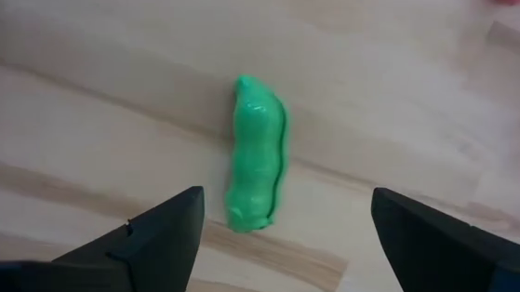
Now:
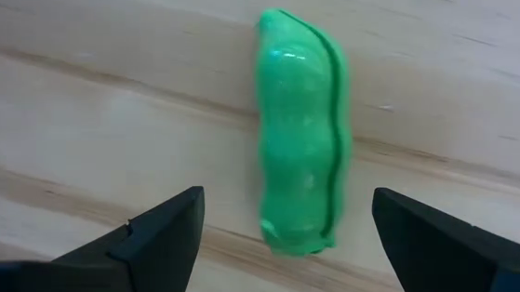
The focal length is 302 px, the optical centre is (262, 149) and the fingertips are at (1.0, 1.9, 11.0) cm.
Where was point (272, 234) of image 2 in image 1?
[239, 217]
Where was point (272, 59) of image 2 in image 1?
[247, 111]
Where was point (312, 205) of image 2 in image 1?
[263, 198]
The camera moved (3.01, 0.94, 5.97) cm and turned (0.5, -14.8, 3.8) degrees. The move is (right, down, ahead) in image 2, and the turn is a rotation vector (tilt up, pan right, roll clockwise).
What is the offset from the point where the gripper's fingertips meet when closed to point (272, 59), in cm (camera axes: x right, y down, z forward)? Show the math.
In image 1: (247, 111)
Lens distortion: small
Without the rotation = (247, 111) rotated by (-0.5, 14.8, -3.8) degrees = (323, 111)
Shift in y = 111 - 59 = 52 px
Pixels from centre = 111 - 149 = -38 px
Depth = (focal length * move down - pixels from centre * move ahead) / shift = (302 * 0.94 - (-38) * 5.97) / 52 = (283.88 - (-226.86)) / 52 = 510.74 / 52 = 9.8 cm
Right of the camera = (x - centre x) * depth / focal length = (272 - 262) * 9.8 / 302 = 0.3 cm
Down from the camera = (y - centre y) * depth / focal length = (59 - 149) * 9.8 / 302 = -2.9 cm
Offset = (right, down, depth) - fingertips = (0.3, -2.9, 9.8) - (1.0, 1.9, 11.0) = (-0.7, -4.8, -1.2) cm
Between the fingers? no
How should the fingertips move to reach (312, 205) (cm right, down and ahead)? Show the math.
In image 1: (263, 198)
Lens distortion: small
Without the rotation = (263, 198) rotated by (-0.5, 14.8, -3.8) degrees = (346, 200)
Shift in x = 346 - 312 = 34 px
Pixels from centre = 346 - 262 = 84 px
Depth = (focal length * move right - pixels from centre * move ahead) / shift = (302 * 3.01 - 84 * 5.97) / 34 = (909.02 - 501.48) / 34 = 407.54 / 34 = 12.0 cm
Right of the camera = (x - centre x) * depth / focal length = (312 - 262) * 12.0 / 302 = 2.0 cm
Down from the camera = (y - centre y) * depth / focal length = (205 - 149) * 12.0 / 302 = 2.2 cm
Offset = (right, down, depth) - fingertips = (2.0, 2.2, 12.0) - (1.0, 1.9, 11.0) = (1.0, 0.3, 1.0) cm
Between the fingers? maybe
